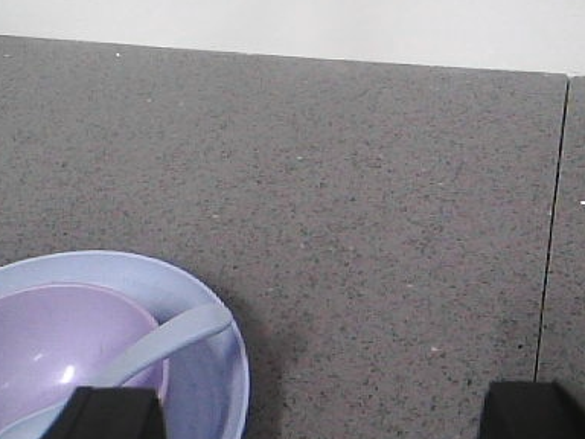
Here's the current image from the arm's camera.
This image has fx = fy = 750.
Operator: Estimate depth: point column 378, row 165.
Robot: It's roughly 53.9 centimeters from the lens.
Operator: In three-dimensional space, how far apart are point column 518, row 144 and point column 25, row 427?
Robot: Close to 37.2 centimeters.
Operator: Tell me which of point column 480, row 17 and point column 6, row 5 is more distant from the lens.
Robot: Farther: point column 6, row 5
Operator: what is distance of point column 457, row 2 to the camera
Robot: Roughly 59.0 centimeters.
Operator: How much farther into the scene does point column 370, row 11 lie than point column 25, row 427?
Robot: 22.8 centimeters more distance.
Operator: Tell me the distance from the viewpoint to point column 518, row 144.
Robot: It's about 54.0 centimeters away.
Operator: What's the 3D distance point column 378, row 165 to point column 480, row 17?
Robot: The distance is about 15.7 centimeters.
